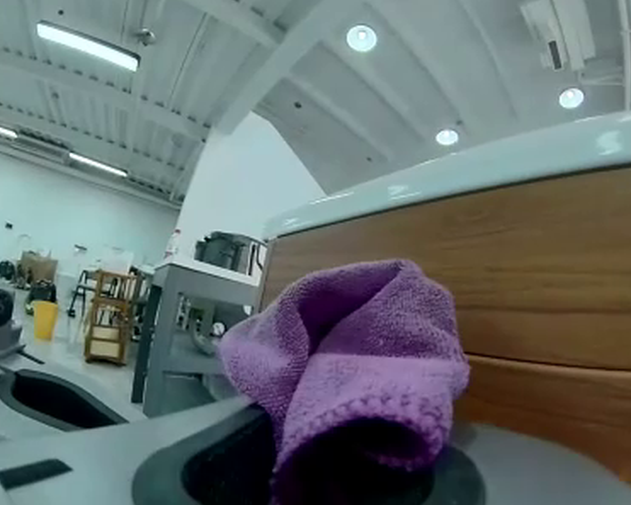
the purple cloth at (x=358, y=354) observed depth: 0.08 m
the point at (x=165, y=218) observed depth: 5.12 m
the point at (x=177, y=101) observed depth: 2.83 m
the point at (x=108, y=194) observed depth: 4.35 m
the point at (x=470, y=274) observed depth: 0.10 m
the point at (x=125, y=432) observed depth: 0.05 m
